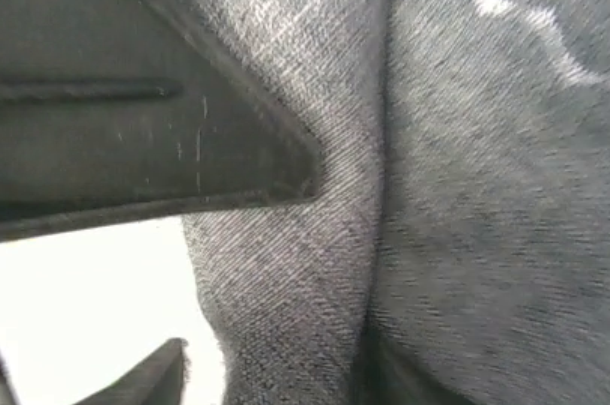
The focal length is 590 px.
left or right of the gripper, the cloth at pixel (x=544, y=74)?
Should be right.
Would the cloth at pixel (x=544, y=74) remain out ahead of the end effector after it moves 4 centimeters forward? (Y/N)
N.
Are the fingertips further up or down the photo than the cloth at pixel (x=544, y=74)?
The fingertips are further down in the photo.
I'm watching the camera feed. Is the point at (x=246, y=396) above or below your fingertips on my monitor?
The point at (x=246, y=396) appears below the fingertips in the camera image.
